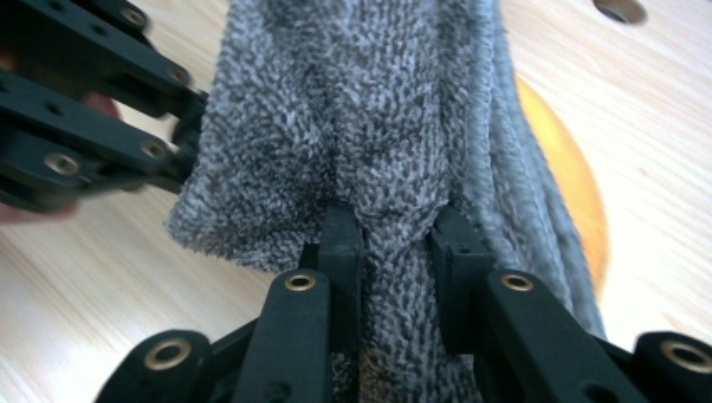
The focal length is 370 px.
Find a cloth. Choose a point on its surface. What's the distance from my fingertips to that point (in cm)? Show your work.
Where the fingertips would meet: at (384, 222), depth ~ 11.2 cm
Cloth: at (353, 108), depth ~ 9.0 cm
Forward = object depth - fingertip depth = 9.0 - 11.2 = -2.2 cm
Right of the fingertips ~ -0.9 cm
Down from the fingertips ~ -2.9 cm
Straight-line distance = sqrt(forward**2 + right**2 + down**2) = sqrt((-2.2)**2 + (-0.9)**2 + (-2.9)**2) = 3.7 cm
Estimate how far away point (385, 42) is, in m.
0.09
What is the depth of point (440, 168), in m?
0.09
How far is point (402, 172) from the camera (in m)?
0.09
